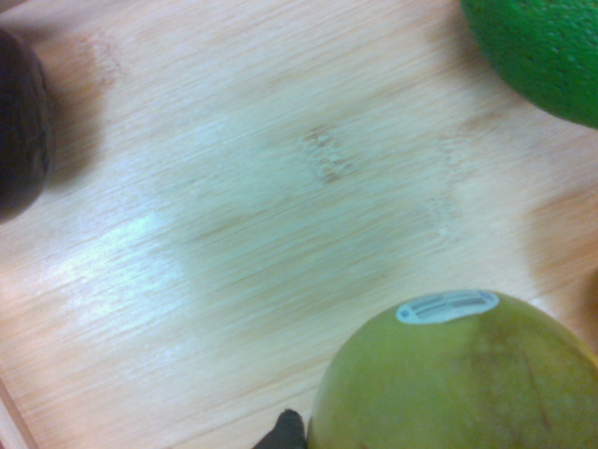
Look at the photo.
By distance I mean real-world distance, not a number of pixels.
how far apart point (375,199) and point (220,291)
~6.5 centimetres
Would point (369,131) be more than 11 centimetres from the camera in this shot? Yes or no?
yes
Can you tell how far point (211,323) is from the camera?
~20.5 centimetres
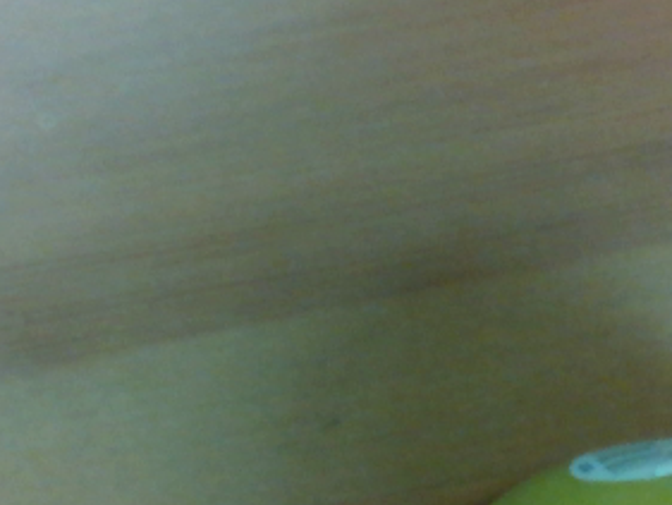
how far apart point (135,398) and point (175,293)
~1.5 centimetres
Would point (175,293) be more than 30 centimetres from the camera in this shot? Yes or no?
no
Can you tell how far point (135,398) is from the camera?
~18.1 centimetres
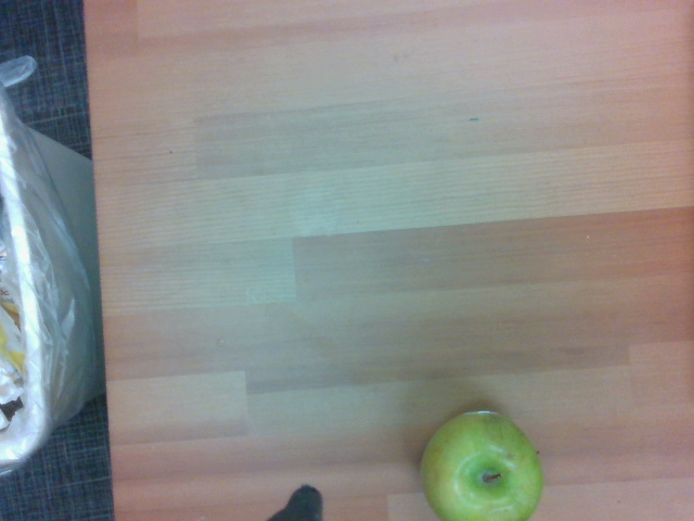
how far apart point (426,419) and the yellow-green apple near (483,467)
~5.9 centimetres
Would the yellow-green apple near (483,467) be more than 62 centimetres from the camera in this shot? Yes or no?
no
Can you tell how far point (537,150) is from the camera?
~42.6 centimetres
